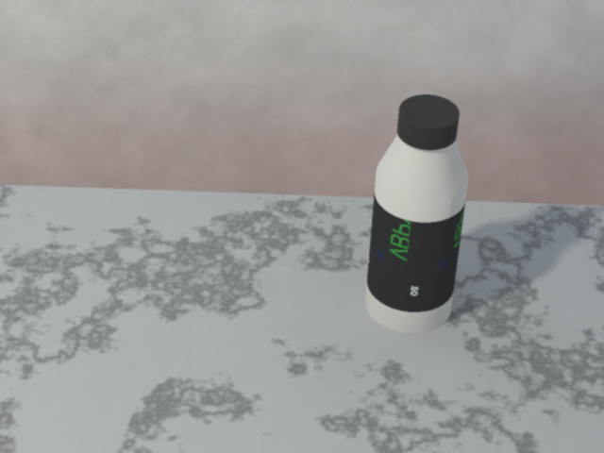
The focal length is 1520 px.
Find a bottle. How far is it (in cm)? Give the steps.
Location: (417, 219)
Edge pixels: (373, 209), (462, 218)
Span in pixels = sqrt((462 - 373)^2 + (218 - 209)^2) = 89 px
Actual span ≈ 4.6 cm
Depth = focal length * actual span / span in pixels = 1520 * 4.6 / 89 = 78.6 cm
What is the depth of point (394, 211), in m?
0.767
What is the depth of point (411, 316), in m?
0.805
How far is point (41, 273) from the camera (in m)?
0.839
